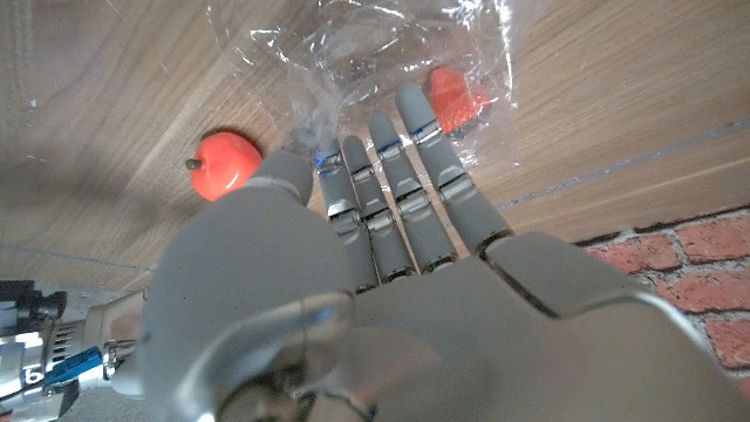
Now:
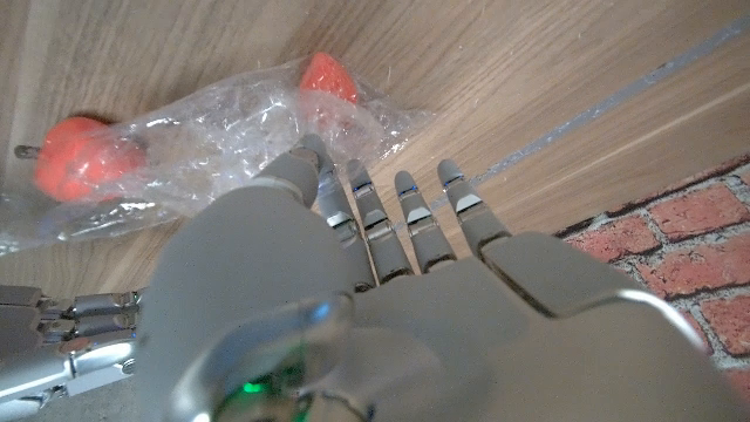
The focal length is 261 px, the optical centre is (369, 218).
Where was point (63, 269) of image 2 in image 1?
[153, 233]
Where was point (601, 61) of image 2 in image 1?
[677, 117]
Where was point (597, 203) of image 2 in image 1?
[628, 220]
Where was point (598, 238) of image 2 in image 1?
[622, 250]
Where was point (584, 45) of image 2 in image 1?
[667, 105]
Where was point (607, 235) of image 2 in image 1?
[631, 248]
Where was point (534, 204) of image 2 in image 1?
[573, 217]
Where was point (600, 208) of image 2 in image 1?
[630, 224]
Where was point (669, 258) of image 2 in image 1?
[687, 278]
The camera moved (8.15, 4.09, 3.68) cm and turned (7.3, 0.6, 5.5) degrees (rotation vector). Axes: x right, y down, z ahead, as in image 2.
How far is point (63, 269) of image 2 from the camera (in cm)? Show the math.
Match in image 1: (153, 233)
Lens distortion: small
Without the rotation = (153, 233) rotated by (-7.3, -0.6, -5.5) degrees = (148, 289)
Shift in x = 148 - 63 = 85 px
Pixels from centre = 148 - 369 = -221 px
Depth = (focal length * move right - pixels from centre * move ahead) / shift = (261 * 8.15 - (-221) * 3.68) / 85 = (2127.15 - (-813.28)) / 85 = 2940.43 / 85 = 34.6 cm
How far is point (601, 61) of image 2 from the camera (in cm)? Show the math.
Match in image 1: (677, 117)
Lens distortion: small, but non-square pixels can throw off triangulation
Depth by eye ≈ 22.2 cm
